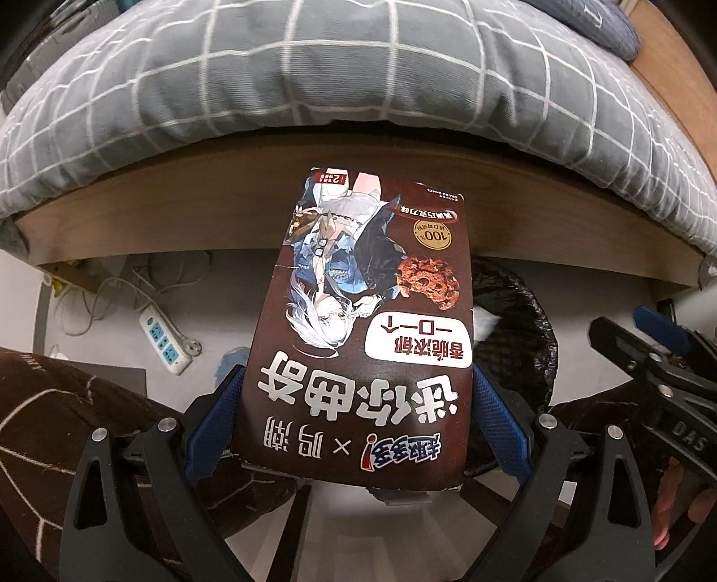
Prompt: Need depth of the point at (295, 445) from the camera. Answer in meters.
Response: around 0.085 meters

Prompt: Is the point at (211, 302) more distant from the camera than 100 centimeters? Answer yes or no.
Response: no

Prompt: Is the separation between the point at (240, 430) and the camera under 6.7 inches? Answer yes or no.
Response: yes

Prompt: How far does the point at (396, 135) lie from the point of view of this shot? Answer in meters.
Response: around 0.154 meters

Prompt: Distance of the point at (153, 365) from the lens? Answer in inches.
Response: around 19.3 inches

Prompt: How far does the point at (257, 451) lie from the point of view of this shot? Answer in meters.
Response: around 0.083 meters

